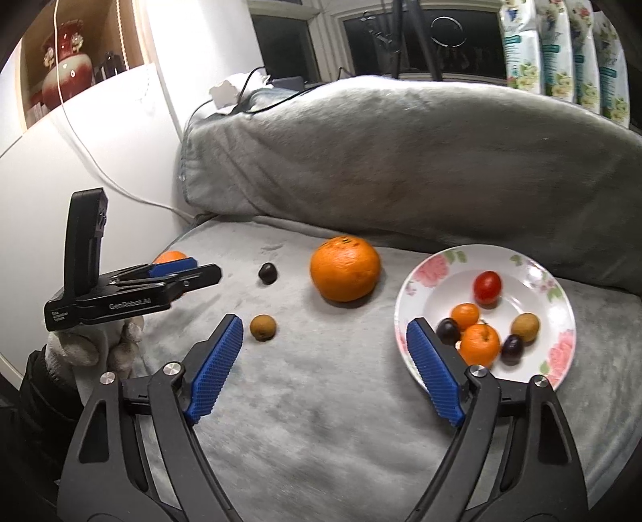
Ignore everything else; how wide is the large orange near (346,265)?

0.070 m

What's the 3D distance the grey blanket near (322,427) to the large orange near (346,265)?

0.145 m

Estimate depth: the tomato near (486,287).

0.193 m

